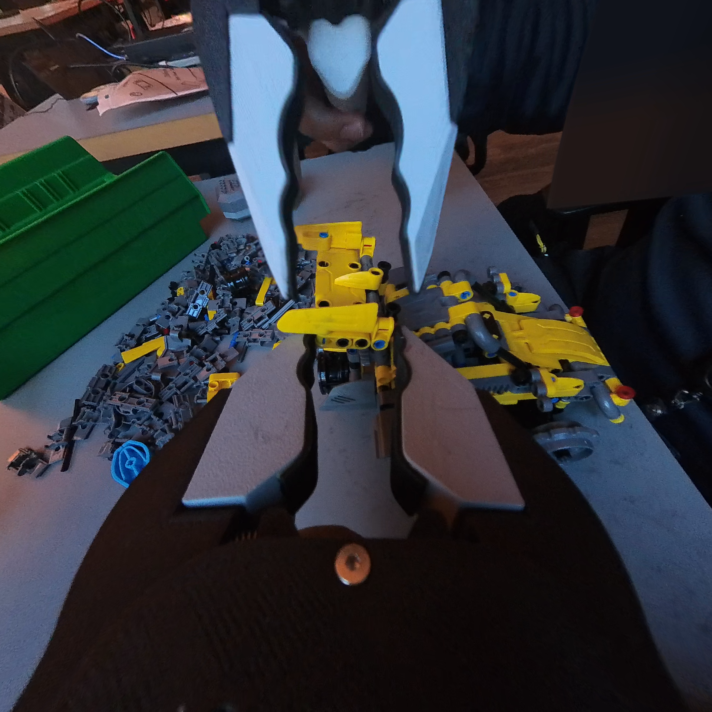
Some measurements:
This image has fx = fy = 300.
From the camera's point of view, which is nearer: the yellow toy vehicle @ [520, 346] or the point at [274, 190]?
The point at [274, 190].
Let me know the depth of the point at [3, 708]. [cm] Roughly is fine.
15 cm.
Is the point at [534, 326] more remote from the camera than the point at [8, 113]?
No.
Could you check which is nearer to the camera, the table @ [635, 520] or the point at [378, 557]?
The point at [378, 557].
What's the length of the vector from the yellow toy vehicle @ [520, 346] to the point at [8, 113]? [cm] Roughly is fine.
369 cm.
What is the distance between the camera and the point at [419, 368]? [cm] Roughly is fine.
10 cm.
